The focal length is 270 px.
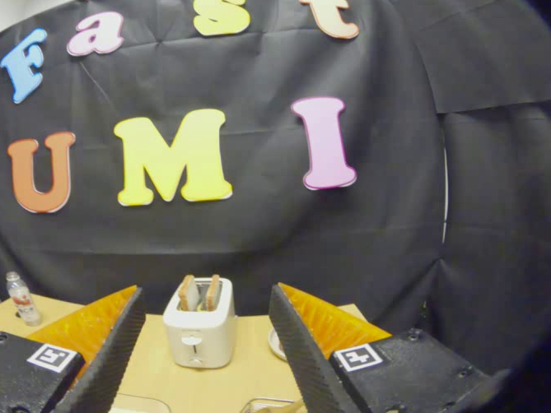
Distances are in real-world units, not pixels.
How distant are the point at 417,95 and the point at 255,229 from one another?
0.80m

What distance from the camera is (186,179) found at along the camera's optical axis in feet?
2.42

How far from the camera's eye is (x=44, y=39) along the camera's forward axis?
50.8cm

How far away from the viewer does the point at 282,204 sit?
30.25 inches

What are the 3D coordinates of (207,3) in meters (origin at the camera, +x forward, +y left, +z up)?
(0.669, 0.180, 0.834)

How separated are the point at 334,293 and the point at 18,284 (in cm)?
93.4

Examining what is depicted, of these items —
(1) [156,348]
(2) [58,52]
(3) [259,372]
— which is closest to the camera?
(3) [259,372]

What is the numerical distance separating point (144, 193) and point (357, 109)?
2.419 ft

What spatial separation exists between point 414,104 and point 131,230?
1.08m

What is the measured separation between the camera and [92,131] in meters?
0.65

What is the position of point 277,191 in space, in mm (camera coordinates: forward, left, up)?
(765, -5, 49)

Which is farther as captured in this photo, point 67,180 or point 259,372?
point 67,180

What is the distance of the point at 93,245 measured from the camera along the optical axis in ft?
2.25

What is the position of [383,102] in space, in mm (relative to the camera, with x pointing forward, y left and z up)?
(791, -393, 380)

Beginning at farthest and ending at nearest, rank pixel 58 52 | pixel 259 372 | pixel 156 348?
1. pixel 58 52
2. pixel 156 348
3. pixel 259 372

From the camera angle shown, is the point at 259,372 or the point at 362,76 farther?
the point at 362,76

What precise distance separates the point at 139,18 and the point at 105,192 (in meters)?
0.73

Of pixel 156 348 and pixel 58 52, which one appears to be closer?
pixel 156 348

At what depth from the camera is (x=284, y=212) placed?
0.77 meters

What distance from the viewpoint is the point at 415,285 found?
0.85m

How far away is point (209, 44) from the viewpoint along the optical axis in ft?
2.29

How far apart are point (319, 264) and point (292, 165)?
34.8 centimetres

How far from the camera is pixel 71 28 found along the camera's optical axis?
21.27 inches
